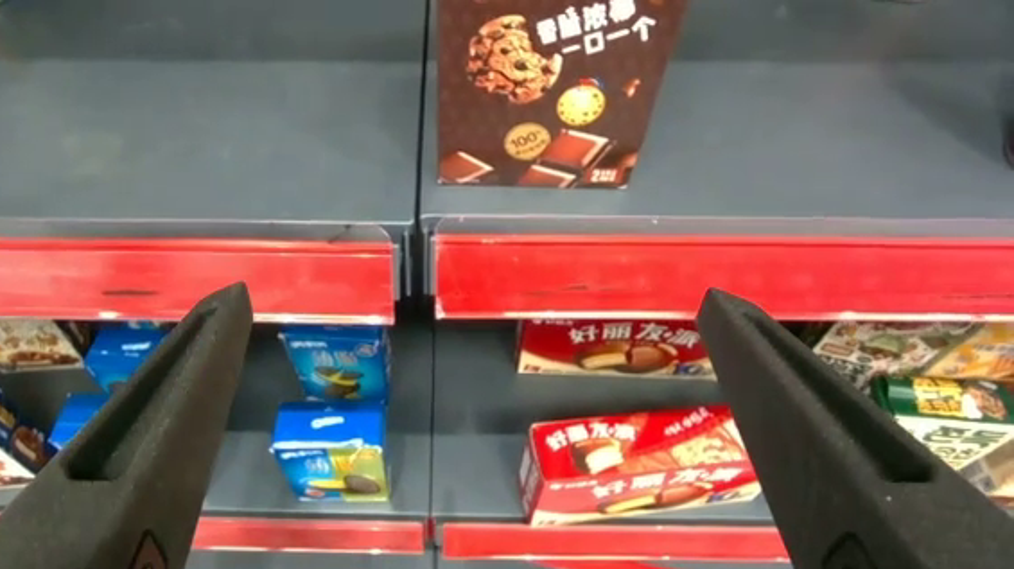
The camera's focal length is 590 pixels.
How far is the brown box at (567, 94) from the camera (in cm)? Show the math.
Real size ≈ 9.0 cm
Endpoints: (438, 94), (655, 94)
Size in the image = 655 - 438 = 217 px
Distance = focal length · real size / size in the image = 590 · 9.0 / 217 = 24.5 cm
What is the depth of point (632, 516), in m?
0.58
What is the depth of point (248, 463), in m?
0.60
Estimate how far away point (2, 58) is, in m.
0.36
